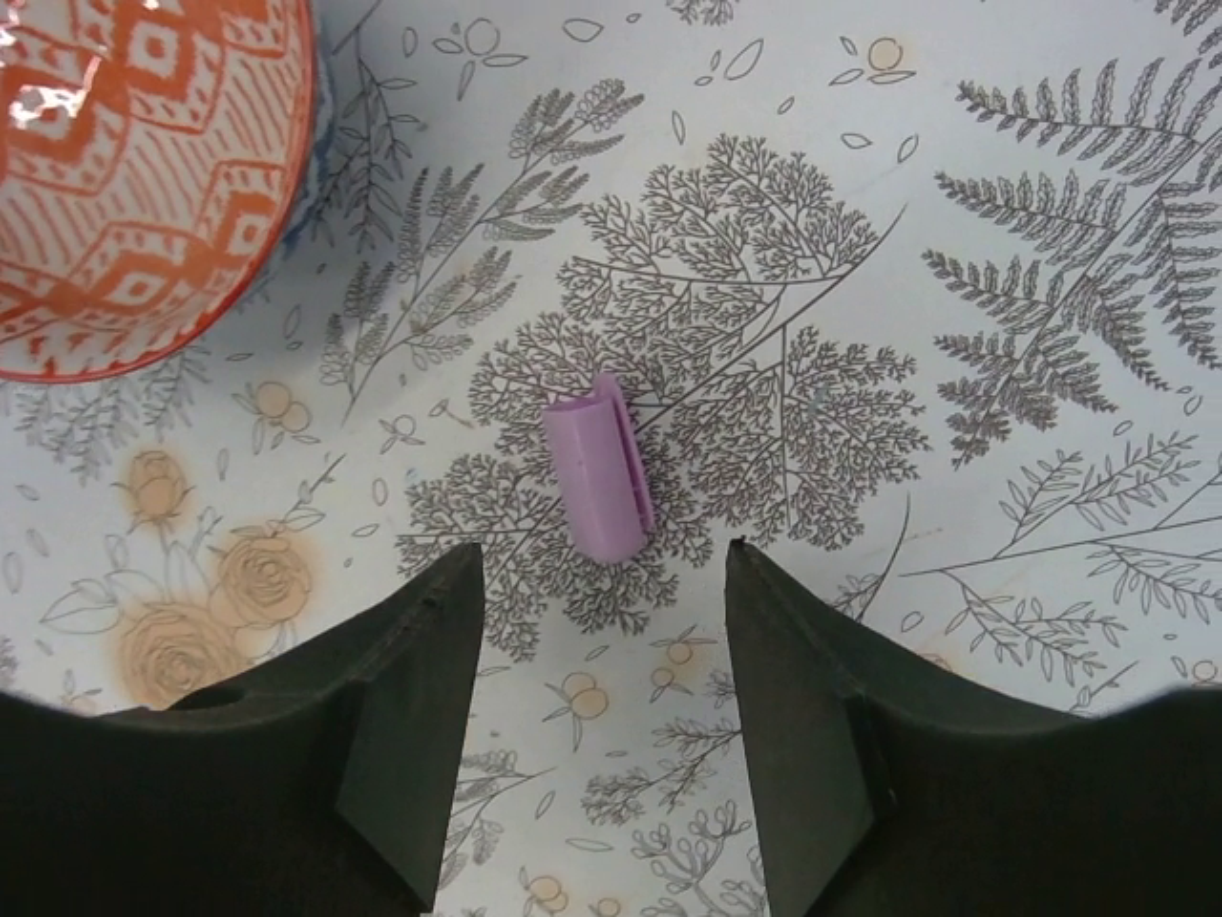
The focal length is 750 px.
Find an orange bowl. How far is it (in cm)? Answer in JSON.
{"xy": [132, 172], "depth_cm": 18.0}
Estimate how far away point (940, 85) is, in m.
0.172
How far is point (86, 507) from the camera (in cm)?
21.2
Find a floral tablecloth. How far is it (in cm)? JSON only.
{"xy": [957, 287], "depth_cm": 18.1}
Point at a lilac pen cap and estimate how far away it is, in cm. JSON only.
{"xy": [602, 467], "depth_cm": 17.6}
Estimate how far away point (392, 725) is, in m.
0.087
